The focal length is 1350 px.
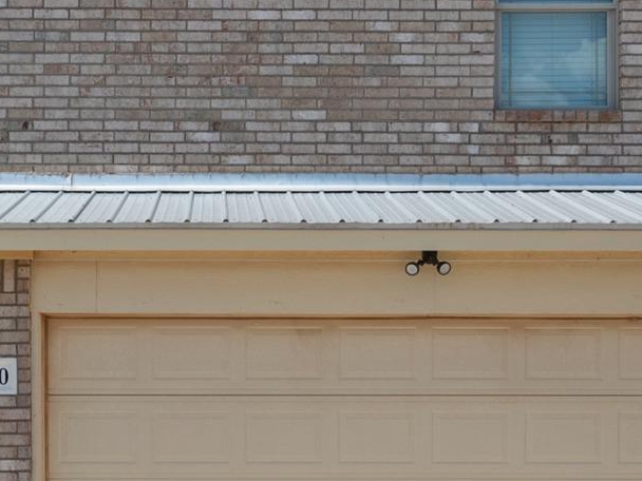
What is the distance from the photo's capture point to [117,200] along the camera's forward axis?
944 cm

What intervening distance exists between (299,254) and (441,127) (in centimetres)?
178

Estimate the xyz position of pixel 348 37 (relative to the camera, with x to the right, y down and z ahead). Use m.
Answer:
(0.21, -1.53, 10.16)

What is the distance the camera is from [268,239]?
8587 mm

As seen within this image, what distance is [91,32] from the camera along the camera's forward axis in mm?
10005

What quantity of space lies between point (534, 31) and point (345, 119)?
165cm

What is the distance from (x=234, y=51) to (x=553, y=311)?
302cm

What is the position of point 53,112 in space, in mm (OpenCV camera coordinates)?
(-1995, -956, 9964)

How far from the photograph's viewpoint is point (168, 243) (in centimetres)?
859

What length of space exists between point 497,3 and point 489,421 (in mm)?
3202

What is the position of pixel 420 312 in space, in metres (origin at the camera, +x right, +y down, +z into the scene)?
(0.67, 0.49, 9.22)

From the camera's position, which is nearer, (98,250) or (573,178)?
(98,250)

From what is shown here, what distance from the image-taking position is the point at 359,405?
30.6 feet

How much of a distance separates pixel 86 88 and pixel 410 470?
3647 mm

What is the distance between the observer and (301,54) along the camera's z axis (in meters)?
10.1

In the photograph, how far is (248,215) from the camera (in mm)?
8839

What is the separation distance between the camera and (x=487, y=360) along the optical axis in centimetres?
941

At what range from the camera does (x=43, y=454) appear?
9008 millimetres

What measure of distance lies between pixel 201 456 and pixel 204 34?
313cm
